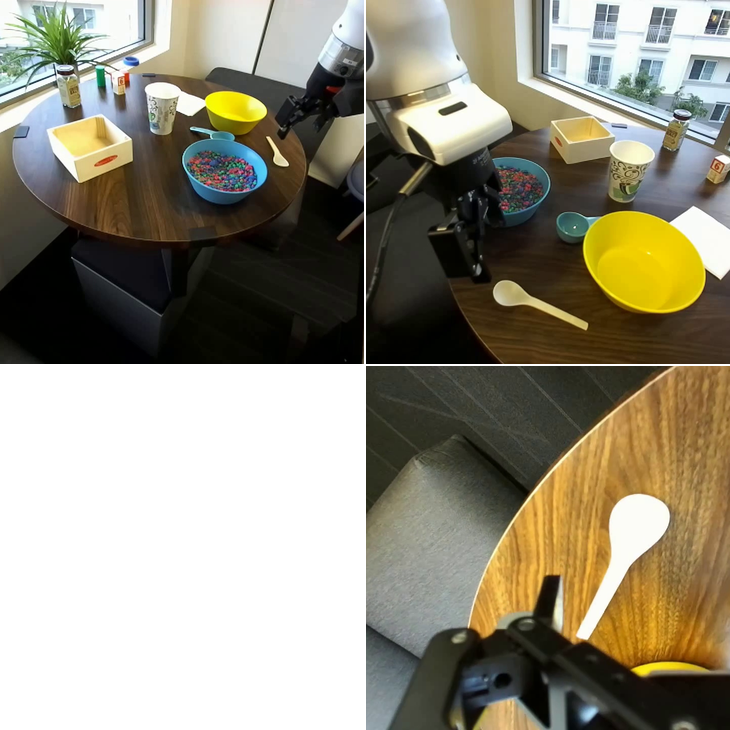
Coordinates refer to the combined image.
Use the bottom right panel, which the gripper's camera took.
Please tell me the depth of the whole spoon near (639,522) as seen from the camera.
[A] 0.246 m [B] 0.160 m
[A] 0.246 m
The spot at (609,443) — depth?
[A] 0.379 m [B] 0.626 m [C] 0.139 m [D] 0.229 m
[D] 0.229 m
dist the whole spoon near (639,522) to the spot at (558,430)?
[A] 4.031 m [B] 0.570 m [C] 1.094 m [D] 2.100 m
[C] 1.094 m
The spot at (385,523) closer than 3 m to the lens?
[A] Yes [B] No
[A] Yes
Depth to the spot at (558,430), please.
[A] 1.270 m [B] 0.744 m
[A] 1.270 m
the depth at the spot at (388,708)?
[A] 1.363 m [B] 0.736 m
[A] 1.363 m
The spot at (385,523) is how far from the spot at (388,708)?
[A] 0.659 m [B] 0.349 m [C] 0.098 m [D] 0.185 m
[A] 0.659 m
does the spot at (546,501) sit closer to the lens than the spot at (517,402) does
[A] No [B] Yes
[B] Yes
